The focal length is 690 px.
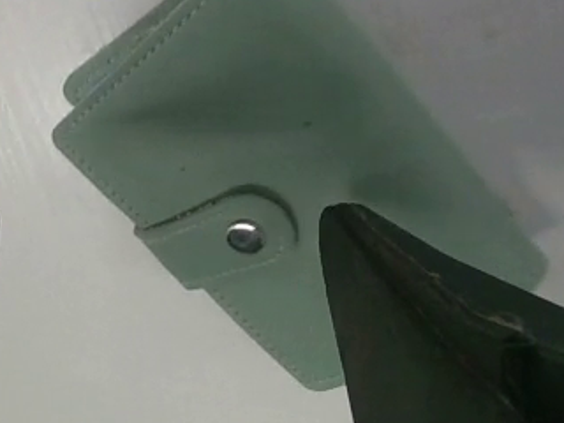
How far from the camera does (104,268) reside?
0.217 meters

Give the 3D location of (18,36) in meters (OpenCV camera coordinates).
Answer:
(-0.072, -0.048, 0.178)

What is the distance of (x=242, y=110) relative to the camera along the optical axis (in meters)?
0.156

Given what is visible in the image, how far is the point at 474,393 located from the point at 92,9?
5.24 inches

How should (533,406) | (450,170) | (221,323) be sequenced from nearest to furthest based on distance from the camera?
(533,406)
(450,170)
(221,323)

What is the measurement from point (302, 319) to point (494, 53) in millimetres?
80

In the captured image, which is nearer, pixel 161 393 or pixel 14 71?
pixel 14 71

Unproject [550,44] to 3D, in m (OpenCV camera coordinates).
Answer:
(0.059, -0.038, 0.162)

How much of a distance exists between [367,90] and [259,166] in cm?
3.0

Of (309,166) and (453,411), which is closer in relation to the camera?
(453,411)

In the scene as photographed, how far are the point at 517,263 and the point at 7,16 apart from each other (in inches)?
5.74

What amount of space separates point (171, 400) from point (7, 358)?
62 millimetres

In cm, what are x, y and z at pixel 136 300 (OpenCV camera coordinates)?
(-4.7, 2.8, 22.2)

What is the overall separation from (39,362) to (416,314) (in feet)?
0.601

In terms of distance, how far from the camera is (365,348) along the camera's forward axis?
0.124 metres

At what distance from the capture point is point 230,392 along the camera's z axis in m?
0.236

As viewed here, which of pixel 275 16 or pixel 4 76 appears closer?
pixel 275 16

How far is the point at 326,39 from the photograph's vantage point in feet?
0.494

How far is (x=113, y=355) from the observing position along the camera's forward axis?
0.237 metres

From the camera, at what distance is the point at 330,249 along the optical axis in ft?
0.484

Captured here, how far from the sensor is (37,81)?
185mm

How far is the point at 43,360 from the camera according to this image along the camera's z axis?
0.244 meters

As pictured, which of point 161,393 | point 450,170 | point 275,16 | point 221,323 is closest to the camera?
point 275,16
